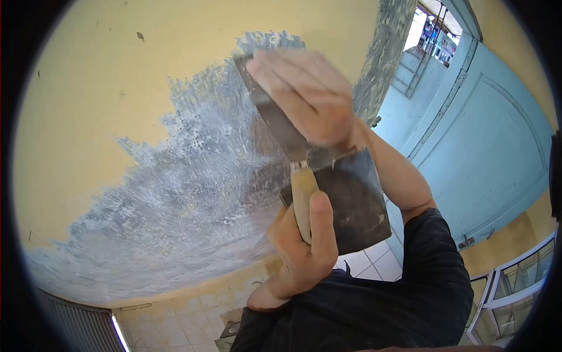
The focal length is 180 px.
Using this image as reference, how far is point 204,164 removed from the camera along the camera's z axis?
0.237m

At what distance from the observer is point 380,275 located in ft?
4.503

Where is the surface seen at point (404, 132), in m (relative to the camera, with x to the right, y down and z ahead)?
(0.905, -0.339, 1.162)

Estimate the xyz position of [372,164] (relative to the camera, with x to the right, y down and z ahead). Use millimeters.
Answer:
(97, -14, 192)

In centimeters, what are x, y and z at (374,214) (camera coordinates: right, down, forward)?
(11.0, 4.9, 20.9)

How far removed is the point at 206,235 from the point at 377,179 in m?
0.411

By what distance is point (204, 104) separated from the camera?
169 millimetres

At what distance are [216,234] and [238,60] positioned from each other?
0.423 m

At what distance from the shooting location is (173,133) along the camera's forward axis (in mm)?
173

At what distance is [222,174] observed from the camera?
274 mm

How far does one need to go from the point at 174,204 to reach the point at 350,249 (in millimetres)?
293

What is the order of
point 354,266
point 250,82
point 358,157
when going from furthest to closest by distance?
point 354,266 → point 358,157 → point 250,82

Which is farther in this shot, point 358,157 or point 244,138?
point 244,138

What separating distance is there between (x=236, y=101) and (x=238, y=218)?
308 mm

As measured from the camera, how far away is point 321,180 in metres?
0.198

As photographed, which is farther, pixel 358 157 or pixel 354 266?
pixel 354 266

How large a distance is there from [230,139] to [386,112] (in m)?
1.446

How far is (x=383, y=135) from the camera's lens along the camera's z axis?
53.86 inches

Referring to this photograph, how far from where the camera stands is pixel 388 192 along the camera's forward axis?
0.294m

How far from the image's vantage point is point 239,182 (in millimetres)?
315

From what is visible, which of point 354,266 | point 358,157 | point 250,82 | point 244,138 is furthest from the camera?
point 354,266

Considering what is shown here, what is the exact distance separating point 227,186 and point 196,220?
0.389 ft
